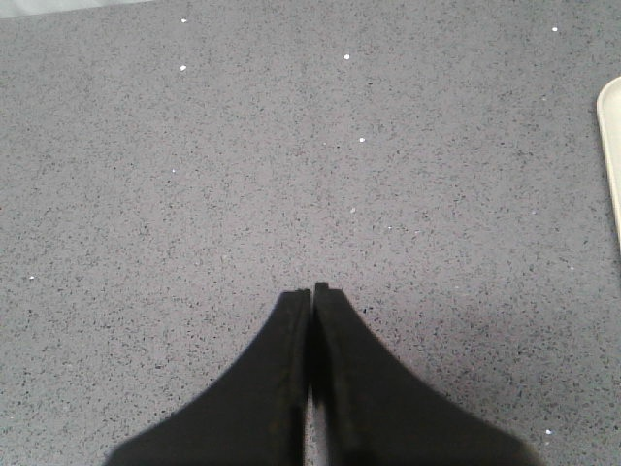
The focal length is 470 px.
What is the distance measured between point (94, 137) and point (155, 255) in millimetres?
176

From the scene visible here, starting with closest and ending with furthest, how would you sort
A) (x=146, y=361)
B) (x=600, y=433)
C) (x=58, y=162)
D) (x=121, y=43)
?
(x=600, y=433) → (x=146, y=361) → (x=58, y=162) → (x=121, y=43)

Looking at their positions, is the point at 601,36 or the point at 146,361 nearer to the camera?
the point at 146,361

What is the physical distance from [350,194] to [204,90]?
0.21 m

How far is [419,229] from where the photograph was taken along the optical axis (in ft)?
1.29

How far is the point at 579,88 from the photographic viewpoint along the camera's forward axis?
421mm

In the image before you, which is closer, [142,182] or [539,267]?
[539,267]

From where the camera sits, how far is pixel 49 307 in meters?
0.44

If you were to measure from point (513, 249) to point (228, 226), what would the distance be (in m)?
0.24

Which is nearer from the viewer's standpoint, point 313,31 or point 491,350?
point 491,350

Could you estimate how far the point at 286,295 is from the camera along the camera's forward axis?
0.389ft

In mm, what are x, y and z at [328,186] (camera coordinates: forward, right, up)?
(431, 16, 22)

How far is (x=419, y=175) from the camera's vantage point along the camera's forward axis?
416 mm

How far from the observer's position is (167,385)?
380 millimetres

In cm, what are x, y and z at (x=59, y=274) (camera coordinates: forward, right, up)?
(45.1, -23.7, -5.9)

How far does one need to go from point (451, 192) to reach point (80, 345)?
344 mm

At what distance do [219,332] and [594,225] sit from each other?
0.30m

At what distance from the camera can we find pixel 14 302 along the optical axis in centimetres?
44.8

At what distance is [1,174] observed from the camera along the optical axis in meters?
0.53

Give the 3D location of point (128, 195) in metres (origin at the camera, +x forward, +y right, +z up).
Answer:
(0.476, -0.182, 0.016)

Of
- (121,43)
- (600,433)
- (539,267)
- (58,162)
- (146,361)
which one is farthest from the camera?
(121,43)

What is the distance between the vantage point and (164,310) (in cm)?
41.0

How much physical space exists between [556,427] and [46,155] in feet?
1.76
